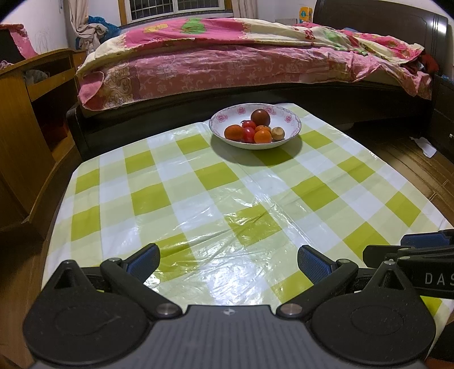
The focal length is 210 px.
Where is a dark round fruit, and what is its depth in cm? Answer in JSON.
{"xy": [259, 116], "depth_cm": 40.5}
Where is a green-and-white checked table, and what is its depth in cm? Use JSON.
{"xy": [199, 199], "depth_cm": 30.4}
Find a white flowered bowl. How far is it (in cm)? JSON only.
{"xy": [292, 124], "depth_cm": 40.7}
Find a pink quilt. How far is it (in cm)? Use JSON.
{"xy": [241, 65], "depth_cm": 44.0}
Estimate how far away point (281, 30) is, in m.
0.468
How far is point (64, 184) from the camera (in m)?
0.760
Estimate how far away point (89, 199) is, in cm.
31.0
